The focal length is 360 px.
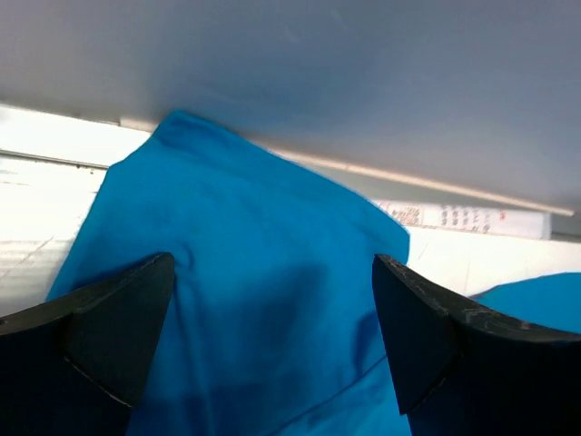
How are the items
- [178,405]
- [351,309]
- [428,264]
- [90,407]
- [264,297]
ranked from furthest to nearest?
[428,264] → [351,309] → [264,297] → [178,405] → [90,407]

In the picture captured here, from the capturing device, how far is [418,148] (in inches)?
8.11

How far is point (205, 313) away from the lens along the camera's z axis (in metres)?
0.161

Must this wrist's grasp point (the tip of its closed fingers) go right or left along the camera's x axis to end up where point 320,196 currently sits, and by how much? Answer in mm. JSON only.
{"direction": "right", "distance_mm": 26}

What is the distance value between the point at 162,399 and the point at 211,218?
80 millimetres

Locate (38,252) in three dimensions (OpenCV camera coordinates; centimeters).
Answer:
(-9.5, 1.2, 13.7)

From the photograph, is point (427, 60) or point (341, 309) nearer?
point (427, 60)

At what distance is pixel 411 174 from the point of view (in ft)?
0.835

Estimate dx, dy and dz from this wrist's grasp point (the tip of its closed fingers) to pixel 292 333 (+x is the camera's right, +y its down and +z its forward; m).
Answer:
(0.010, 0.040, 0.031)

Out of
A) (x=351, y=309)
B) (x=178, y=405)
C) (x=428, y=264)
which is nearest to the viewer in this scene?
(x=178, y=405)

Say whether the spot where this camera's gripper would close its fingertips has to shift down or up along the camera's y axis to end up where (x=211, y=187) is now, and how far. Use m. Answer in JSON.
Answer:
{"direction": "up", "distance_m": 0.033}

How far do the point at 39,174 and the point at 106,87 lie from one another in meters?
0.045

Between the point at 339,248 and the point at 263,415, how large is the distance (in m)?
0.094

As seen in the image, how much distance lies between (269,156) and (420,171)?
119 millimetres

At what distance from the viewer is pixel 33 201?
0.458 feet

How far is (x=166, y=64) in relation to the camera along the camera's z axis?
5.05 inches

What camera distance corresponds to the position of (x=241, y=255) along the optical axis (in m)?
0.174

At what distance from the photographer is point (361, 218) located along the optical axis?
212 millimetres

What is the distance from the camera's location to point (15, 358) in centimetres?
6.4

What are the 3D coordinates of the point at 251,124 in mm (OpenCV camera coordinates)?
(-16, -48, 176)

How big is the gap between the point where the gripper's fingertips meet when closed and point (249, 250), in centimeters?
3.0

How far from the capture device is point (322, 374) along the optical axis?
0.613 ft

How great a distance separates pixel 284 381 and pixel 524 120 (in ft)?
0.565

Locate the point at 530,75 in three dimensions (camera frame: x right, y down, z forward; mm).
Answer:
(93, -55, 133)

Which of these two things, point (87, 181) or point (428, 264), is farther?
point (428, 264)

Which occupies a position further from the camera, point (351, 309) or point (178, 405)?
point (351, 309)

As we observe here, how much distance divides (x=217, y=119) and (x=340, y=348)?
5.36 inches
